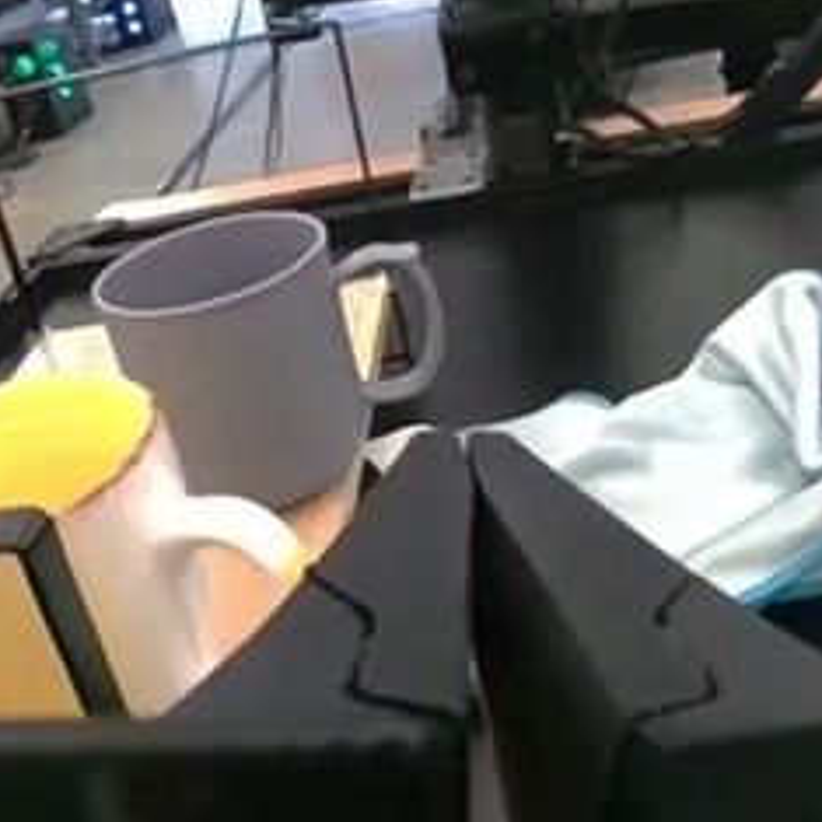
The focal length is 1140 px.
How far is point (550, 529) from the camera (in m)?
0.083
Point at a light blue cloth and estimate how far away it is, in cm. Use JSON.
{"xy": [746, 473], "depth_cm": 42.5}
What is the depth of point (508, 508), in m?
0.088
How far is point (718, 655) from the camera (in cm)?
6.4
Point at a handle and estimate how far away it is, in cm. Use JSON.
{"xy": [379, 393], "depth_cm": 43.8}
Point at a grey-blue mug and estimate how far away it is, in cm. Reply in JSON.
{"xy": [257, 302], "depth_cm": 38.2}
